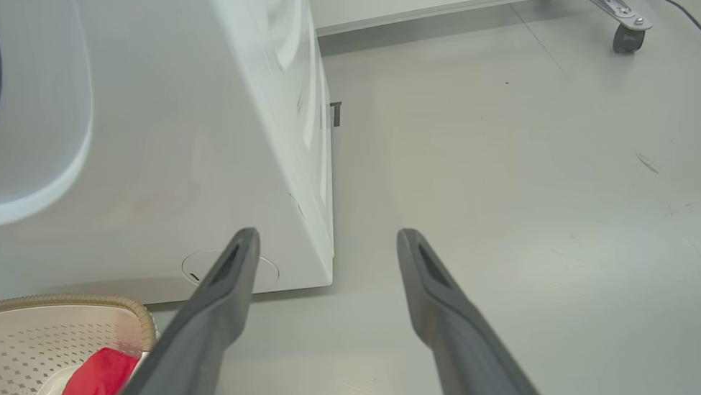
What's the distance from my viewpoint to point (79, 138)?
237 millimetres.
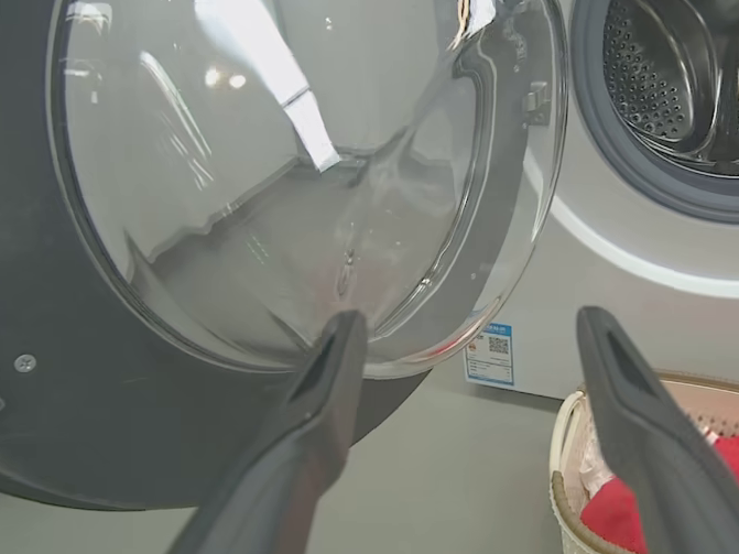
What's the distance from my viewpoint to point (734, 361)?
502 millimetres.
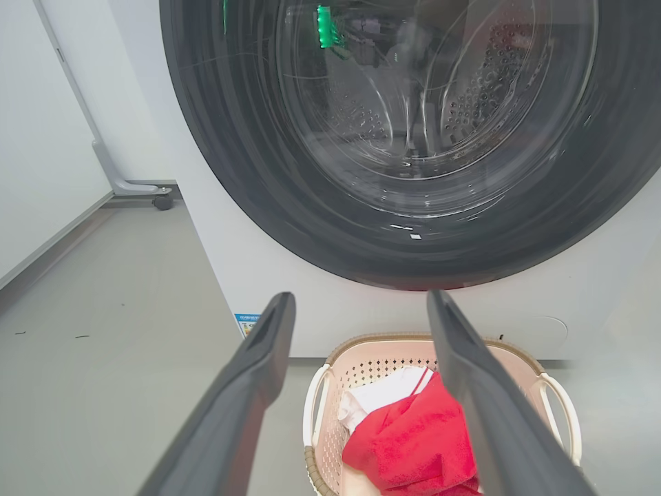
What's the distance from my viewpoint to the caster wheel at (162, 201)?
1131 millimetres.
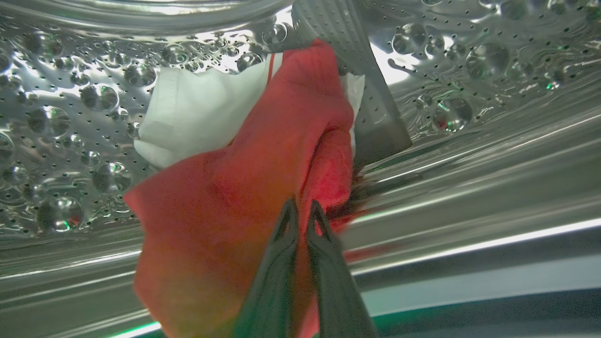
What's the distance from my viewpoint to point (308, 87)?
147 millimetres.
